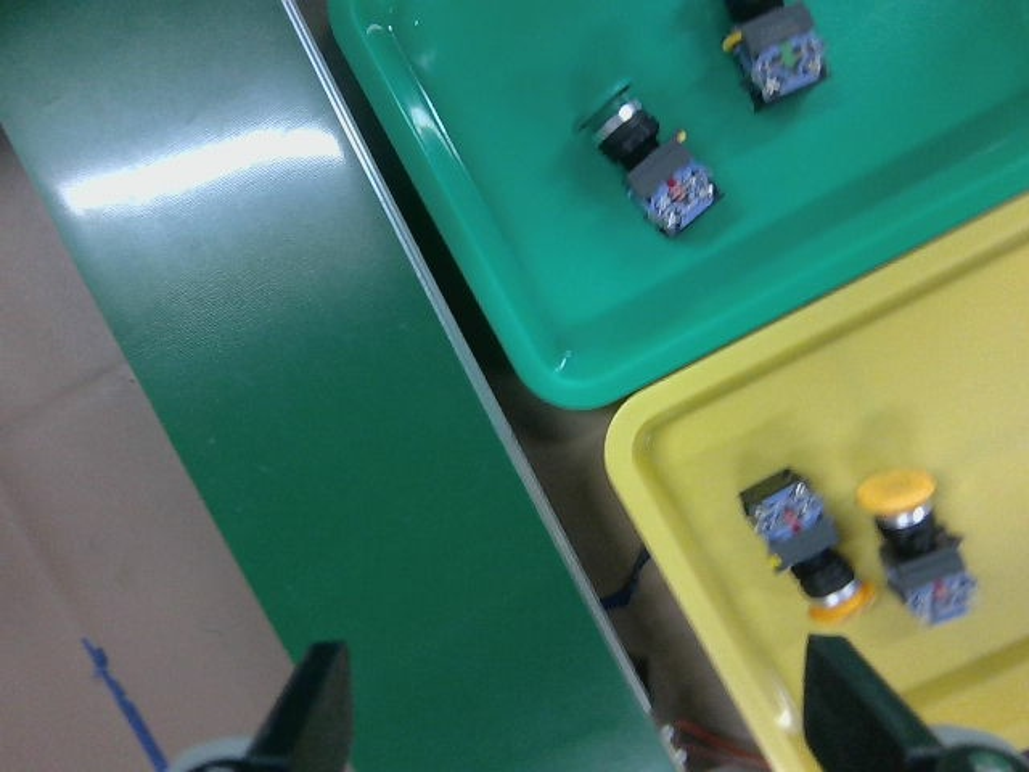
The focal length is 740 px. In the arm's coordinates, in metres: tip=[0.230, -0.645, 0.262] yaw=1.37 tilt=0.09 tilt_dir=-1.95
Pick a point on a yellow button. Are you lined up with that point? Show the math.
Yellow button: at (891, 491)
Where the gripper would land: (579, 453)
Error right in the image ≈ 0.158 m
Error up in the image ≈ -0.015 m
Image right, in the arm's axes = (cos(yaw), sin(yaw)) = (cos(1.37), sin(1.37)) = (0.199, 0.980)
Image up, in the arm's axes = (-sin(yaw), cos(yaw)) = (-0.980, 0.199)
Move = error right · image right + error up · image up = 0.158 · (0.199, 0.980) + (-0.015) · (-0.980, 0.199) = (0.046, 0.152) m
Target = tip + move = (0.230, -0.645) + (0.046, 0.152) = (0.276, -0.493) m
Length of the move = √(0.046² + 0.152²) = 0.159 m
Lined up (within 0.02 m)? 0.159 ≥ 0.02, so no
